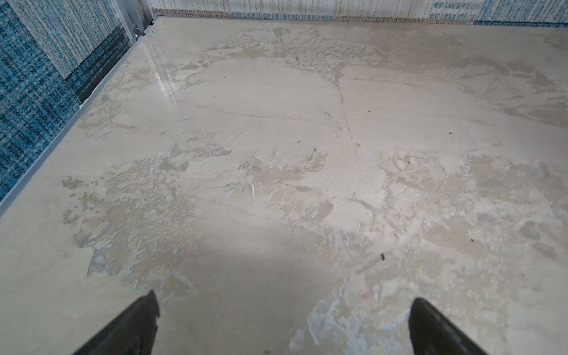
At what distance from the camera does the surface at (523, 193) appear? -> Depth: 0.193 m.
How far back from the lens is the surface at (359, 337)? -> 0.146 m from the camera.
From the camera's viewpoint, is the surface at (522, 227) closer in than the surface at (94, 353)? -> no
